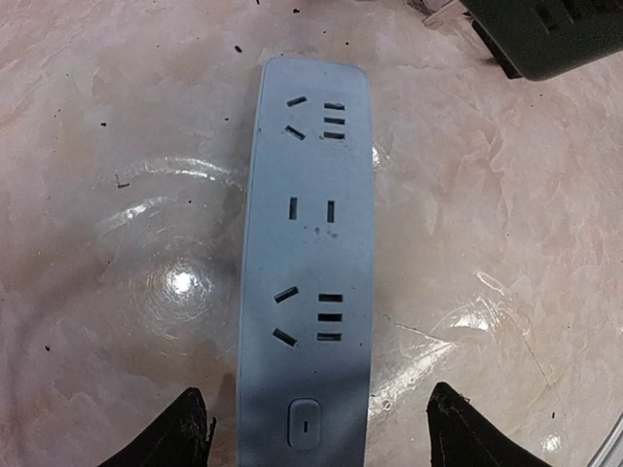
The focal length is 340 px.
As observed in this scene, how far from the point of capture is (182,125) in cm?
14.2

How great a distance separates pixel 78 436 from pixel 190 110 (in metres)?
0.156

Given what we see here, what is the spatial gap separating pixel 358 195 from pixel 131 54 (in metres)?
0.138

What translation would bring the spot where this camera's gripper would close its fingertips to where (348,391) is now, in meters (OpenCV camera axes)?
(0.011, 0.000, 0.009)

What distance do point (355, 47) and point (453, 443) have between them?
7.14 inches

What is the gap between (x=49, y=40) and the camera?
0.140 meters

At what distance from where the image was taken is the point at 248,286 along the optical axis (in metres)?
0.106

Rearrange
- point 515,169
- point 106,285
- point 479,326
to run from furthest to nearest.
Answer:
point 515,169, point 479,326, point 106,285

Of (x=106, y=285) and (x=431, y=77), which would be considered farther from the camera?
(x=431, y=77)

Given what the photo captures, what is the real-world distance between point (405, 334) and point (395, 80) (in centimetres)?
12.6

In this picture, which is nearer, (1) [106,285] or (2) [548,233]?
(1) [106,285]

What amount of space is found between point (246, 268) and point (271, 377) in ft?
0.117

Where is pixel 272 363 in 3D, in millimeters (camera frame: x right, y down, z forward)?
(-13, 40, 102)

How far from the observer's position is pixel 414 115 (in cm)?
16.2

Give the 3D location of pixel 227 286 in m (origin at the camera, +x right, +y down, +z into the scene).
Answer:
(-0.033, 0.021, 0.132)

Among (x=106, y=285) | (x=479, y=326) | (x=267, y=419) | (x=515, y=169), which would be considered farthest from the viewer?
(x=515, y=169)

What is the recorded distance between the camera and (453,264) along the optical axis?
14.9 cm

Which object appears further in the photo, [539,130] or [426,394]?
[539,130]

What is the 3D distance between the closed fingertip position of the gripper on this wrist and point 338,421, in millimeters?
14

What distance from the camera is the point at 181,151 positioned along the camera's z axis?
0.457ft

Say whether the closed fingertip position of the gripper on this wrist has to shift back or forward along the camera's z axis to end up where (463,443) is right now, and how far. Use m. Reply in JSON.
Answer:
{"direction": "back", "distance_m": 0.026}

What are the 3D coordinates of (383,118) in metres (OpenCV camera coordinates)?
(0.034, -0.056, 0.158)

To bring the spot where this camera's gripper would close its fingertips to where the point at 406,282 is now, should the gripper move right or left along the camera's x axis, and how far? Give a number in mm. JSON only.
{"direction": "right", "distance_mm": 39}

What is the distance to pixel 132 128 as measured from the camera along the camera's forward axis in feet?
0.452

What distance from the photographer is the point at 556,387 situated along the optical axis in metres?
0.146

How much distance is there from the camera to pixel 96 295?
4.78 inches

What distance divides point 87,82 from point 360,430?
0.651ft
